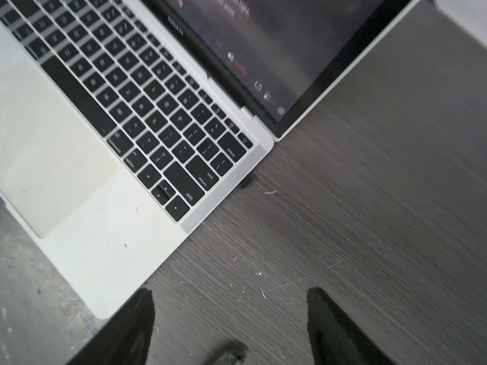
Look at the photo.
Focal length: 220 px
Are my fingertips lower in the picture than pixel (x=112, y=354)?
No.
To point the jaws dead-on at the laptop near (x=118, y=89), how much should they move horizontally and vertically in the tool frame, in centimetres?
To center the laptop near (x=118, y=89) on the tool axis, the gripper moves 11.4 cm to the left and 5.8 cm up.
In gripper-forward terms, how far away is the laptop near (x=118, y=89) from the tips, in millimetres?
Along the gripper's pointing direction, the laptop near (x=118, y=89) lies ahead of the fingertips by 163 mm.
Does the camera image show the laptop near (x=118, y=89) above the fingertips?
Yes.
